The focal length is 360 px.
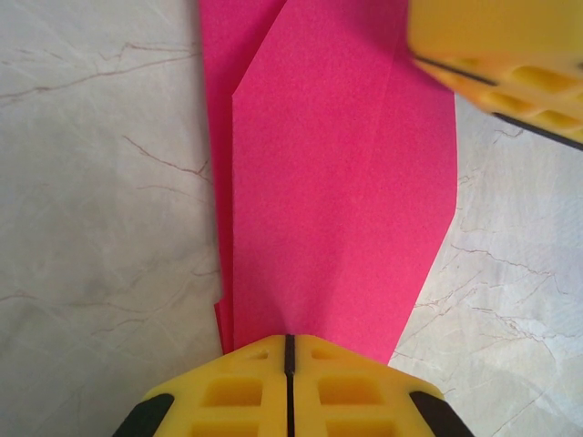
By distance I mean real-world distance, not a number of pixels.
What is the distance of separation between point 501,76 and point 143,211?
7.8 cm

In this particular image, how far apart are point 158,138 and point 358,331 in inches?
3.18

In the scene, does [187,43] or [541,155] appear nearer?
[187,43]

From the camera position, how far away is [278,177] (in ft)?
0.293

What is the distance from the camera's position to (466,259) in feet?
0.467

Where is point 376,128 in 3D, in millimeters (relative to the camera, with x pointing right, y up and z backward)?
(27, 27, -108)

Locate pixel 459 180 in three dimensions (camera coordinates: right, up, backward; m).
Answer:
(0.065, 0.015, -0.134)

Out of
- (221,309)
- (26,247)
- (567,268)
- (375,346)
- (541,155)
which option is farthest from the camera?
(567,268)

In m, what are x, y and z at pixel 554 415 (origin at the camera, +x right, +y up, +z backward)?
(0.164, -0.120, -0.217)

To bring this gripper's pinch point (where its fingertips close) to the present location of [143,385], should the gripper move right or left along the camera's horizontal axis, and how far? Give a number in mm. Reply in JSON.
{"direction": "left", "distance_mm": 31}

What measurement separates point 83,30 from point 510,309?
0.638 feet

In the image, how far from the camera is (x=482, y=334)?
0.511 feet

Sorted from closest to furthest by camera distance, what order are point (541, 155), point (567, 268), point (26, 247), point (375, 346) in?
1. point (26, 247)
2. point (375, 346)
3. point (541, 155)
4. point (567, 268)

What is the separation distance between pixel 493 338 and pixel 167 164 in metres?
0.163

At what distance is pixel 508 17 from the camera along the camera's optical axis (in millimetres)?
62

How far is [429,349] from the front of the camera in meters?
0.134

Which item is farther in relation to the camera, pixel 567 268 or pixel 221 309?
pixel 567 268

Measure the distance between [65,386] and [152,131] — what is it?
0.168ft

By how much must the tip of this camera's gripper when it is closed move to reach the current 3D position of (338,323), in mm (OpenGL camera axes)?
(15, 4, -13)

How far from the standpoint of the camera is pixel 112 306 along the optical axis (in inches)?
2.74

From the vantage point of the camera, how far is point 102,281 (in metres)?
0.068

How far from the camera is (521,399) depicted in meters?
0.188

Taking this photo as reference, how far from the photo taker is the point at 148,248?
7.3cm

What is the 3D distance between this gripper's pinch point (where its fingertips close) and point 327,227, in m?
0.035

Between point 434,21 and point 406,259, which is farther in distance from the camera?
point 406,259

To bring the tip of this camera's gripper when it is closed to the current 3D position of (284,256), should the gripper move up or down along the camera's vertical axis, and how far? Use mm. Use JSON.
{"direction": "up", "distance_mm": 26}

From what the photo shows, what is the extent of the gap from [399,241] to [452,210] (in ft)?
0.100
